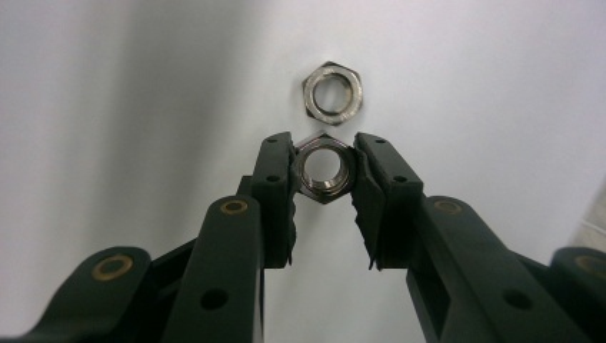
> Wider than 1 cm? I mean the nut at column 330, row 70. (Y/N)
Y
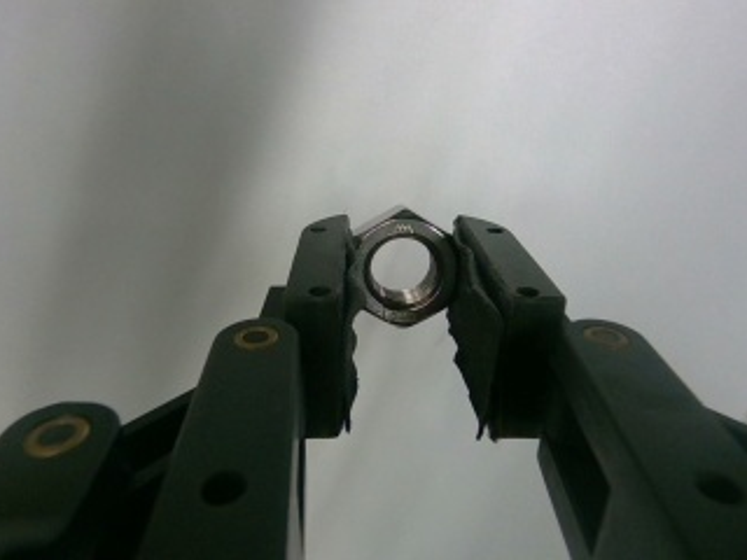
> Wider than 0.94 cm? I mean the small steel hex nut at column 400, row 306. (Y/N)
Y
